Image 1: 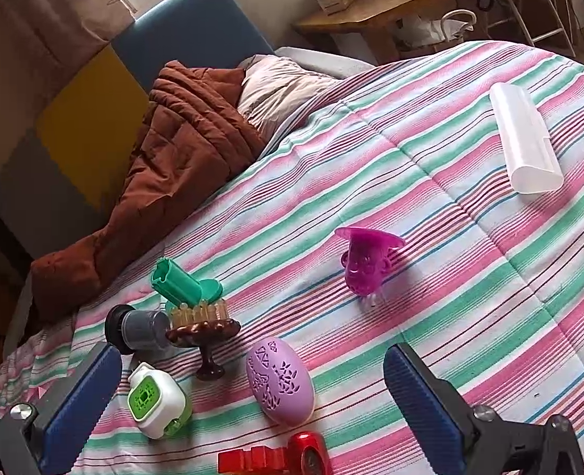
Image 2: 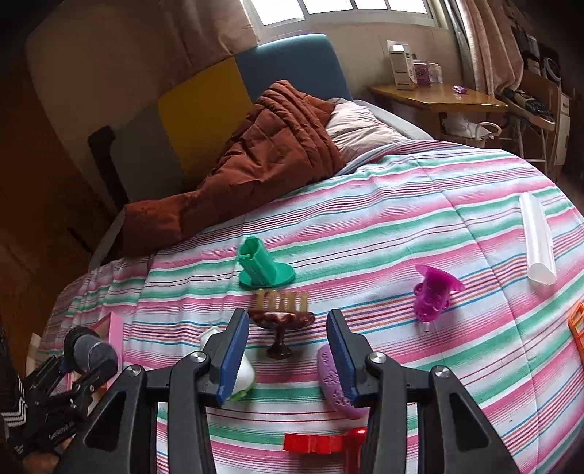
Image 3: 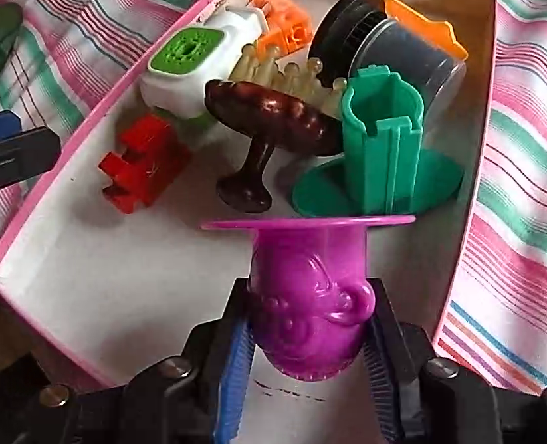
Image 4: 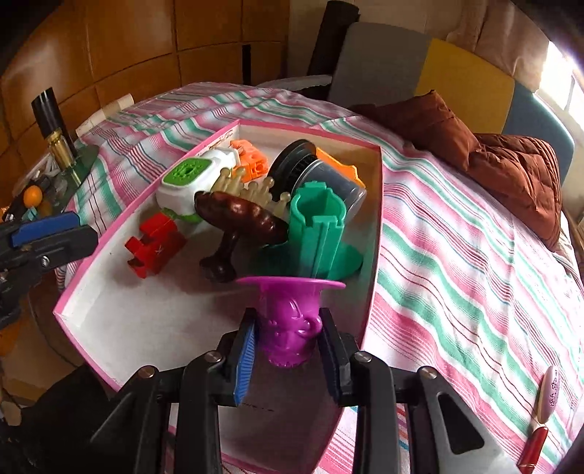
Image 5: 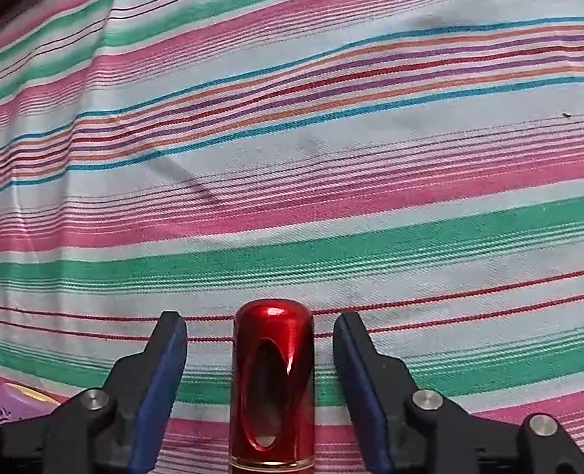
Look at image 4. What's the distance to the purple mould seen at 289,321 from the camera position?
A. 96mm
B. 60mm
A
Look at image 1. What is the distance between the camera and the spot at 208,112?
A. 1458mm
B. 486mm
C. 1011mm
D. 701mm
B
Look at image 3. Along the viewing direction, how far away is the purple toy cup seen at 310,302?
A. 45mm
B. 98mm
B
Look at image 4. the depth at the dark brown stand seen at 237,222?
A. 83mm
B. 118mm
B
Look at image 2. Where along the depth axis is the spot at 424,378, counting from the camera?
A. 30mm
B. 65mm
B
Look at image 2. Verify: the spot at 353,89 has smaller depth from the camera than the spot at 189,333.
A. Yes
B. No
B
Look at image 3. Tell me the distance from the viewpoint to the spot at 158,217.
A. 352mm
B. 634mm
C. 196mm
C
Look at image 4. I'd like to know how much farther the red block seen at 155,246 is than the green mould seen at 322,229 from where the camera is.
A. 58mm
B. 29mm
B
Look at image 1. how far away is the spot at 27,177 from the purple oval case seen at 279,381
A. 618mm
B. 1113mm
B
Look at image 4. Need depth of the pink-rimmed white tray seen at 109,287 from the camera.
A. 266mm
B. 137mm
B
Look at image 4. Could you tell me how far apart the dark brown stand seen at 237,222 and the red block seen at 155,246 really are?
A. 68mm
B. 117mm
A
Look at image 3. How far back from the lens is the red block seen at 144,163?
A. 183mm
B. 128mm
A
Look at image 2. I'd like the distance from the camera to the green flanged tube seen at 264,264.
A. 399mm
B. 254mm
B
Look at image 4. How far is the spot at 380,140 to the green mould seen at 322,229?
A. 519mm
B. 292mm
B
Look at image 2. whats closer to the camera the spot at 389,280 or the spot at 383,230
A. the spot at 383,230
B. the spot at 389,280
B
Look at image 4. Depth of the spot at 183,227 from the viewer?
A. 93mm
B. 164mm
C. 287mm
B
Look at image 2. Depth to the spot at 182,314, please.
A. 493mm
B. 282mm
B
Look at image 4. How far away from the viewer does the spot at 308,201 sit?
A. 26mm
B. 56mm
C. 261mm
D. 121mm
D
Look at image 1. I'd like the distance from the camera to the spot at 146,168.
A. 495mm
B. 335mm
A
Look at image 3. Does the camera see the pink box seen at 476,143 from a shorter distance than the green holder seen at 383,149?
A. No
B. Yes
A
